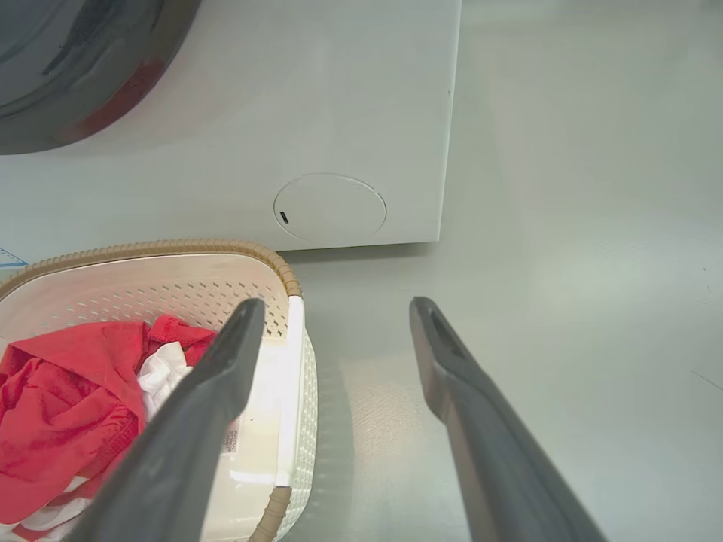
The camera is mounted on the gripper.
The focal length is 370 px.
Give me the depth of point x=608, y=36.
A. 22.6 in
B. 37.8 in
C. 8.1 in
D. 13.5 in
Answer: A
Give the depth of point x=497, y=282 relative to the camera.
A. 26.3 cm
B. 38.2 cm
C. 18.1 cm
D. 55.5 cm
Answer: B
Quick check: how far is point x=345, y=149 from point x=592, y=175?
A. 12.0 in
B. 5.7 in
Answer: A
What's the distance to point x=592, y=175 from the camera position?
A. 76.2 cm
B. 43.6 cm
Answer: B
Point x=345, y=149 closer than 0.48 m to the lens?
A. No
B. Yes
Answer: B
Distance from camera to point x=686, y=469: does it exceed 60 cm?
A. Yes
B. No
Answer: B
